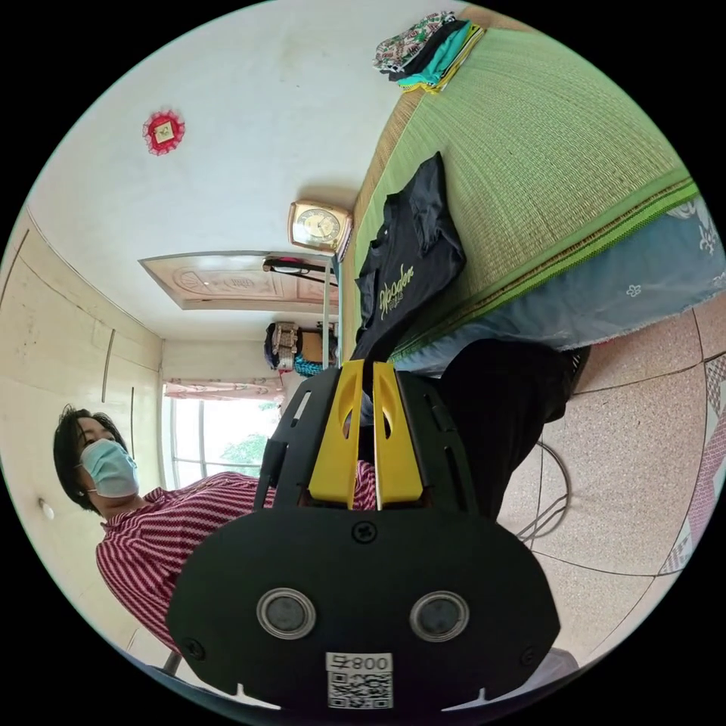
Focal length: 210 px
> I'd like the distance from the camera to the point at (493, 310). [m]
0.26
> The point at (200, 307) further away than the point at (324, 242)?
yep
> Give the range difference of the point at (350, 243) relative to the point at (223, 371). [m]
-1.82
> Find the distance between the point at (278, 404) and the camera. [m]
3.22
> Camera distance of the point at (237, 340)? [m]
3.14
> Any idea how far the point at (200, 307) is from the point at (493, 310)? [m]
2.93
